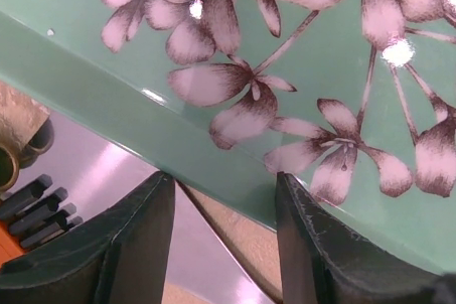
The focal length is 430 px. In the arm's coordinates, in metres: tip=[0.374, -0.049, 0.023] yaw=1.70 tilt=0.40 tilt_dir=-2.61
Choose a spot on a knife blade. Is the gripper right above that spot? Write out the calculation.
Knife blade: pixel (85, 163)
Going straight down, the gripper lands at: (224, 180)
Error right in the image ≈ -0.057 m
Error up in the image ≈ -0.006 m (measured parallel to the ground, though from here the point appears above the landing spot)
Image right, in the arm's axes = (cos(yaw), sin(yaw)) = (cos(1.70), sin(1.70)) = (-0.129, 0.992)
Image up, in the arm's axes = (-sin(yaw), cos(yaw)) = (-0.992, -0.129)
Move = error right × image right + error up × image up = -0.057 × (-0.129, 0.992) + (-0.006) × (-0.992, -0.129) = (0.013, -0.056) m
New position = tip + move = (0.374, -0.049) + (0.013, -0.056) = (0.387, -0.105) m
Distance to move = √(0.013² + (-0.056)²) = 0.057 m
Lined up (within 0.02 m)? 0.057 ≥ 0.02, so no
